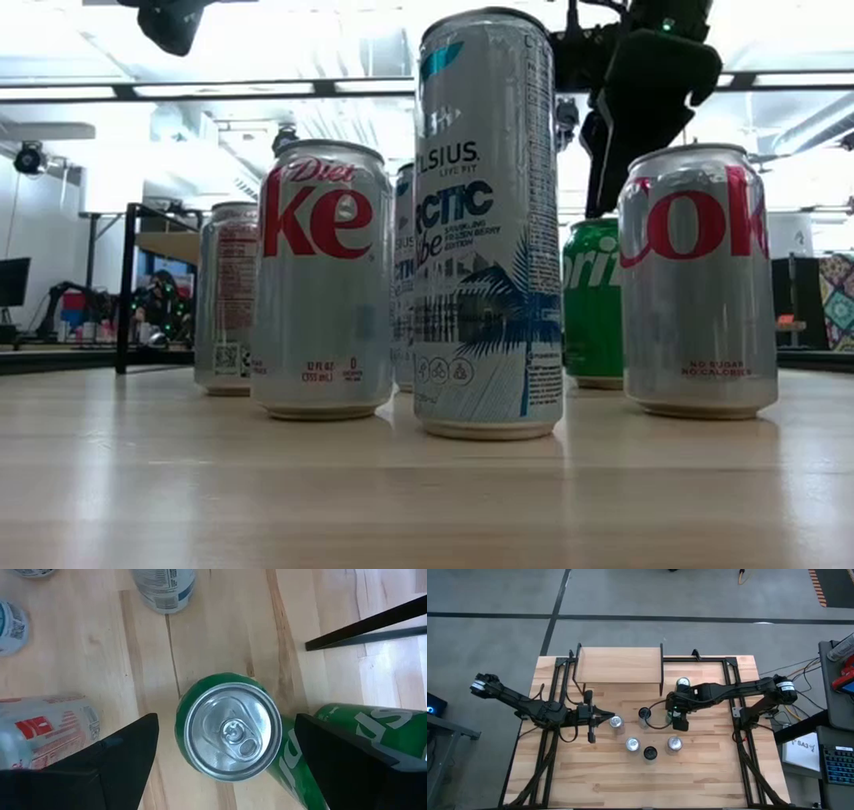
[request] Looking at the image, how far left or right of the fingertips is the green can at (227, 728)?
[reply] left: 0.2 cm
